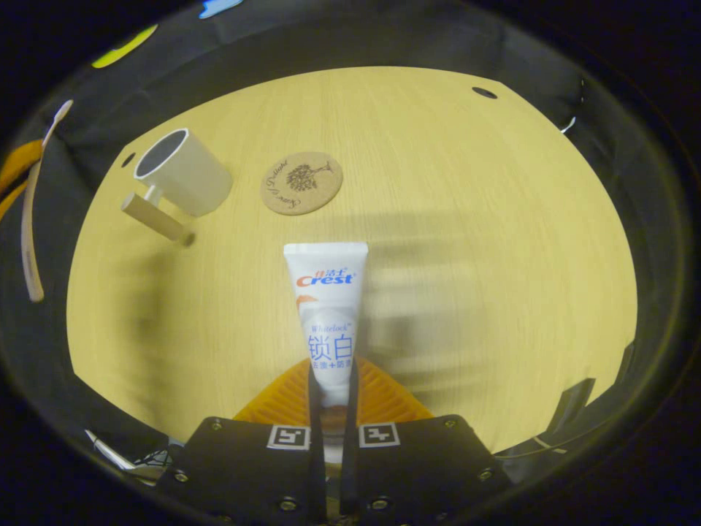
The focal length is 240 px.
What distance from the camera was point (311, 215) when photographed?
0.786 ft

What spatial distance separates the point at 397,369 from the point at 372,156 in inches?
10.32

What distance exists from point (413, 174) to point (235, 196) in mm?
219

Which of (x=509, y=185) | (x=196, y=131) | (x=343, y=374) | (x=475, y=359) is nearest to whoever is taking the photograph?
(x=343, y=374)

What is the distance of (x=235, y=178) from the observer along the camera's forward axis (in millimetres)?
274

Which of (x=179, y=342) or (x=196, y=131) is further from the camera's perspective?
(x=196, y=131)

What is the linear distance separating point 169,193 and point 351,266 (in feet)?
0.770

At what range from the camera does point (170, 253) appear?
24.7 centimetres

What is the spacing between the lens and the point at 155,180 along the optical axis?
0.531 feet

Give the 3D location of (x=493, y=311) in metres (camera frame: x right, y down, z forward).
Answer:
(0.135, 0.050, 0.187)

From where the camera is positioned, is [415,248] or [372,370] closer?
[372,370]

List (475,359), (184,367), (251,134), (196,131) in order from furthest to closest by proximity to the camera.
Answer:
(196,131)
(251,134)
(184,367)
(475,359)

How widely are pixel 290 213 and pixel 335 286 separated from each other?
6.45 inches

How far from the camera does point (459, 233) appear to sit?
0.214 metres

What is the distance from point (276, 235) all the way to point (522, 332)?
277 mm

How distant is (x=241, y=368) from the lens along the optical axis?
0.634 ft

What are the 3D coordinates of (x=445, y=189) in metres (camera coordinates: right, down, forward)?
(0.106, -0.091, 0.232)

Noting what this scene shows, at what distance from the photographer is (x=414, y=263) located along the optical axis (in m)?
0.211

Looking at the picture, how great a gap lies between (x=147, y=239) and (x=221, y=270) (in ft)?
0.607

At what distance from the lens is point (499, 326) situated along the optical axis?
7.13 inches

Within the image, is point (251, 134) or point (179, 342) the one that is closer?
point (179, 342)

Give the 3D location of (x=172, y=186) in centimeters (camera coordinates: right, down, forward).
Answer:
(-18.7, -9.6, 18.5)

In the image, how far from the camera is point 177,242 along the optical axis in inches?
9.89
